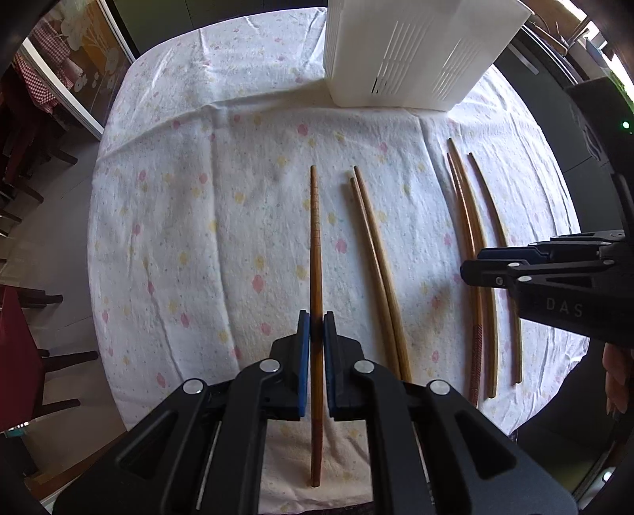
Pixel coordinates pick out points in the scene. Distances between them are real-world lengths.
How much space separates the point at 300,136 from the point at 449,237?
14.3cm

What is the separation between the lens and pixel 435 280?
0.545ft

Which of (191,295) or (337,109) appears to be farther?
(337,109)

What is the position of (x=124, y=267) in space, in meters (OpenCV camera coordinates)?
(-0.153, 0.006, 0.153)

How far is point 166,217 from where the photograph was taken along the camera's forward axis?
0.162m

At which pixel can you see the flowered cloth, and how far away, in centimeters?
(178, 222), 16.1 centimeters

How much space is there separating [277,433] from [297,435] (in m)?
0.014

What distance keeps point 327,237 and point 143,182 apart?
0.539ft

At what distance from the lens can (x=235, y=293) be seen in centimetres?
15.7

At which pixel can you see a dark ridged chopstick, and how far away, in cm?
(315, 238), 13.7 cm

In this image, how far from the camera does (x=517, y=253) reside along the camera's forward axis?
0.423 ft

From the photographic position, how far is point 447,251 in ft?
0.558

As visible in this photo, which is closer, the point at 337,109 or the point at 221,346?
the point at 221,346

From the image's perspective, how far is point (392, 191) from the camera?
17.5 centimetres

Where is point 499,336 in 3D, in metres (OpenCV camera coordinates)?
(0.163, 0.068, 0.162)

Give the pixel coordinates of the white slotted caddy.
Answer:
(416, 52)

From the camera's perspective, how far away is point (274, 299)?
0.157 metres

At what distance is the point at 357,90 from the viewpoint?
0.537ft

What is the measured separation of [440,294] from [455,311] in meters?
0.020

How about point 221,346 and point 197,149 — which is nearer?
point 221,346
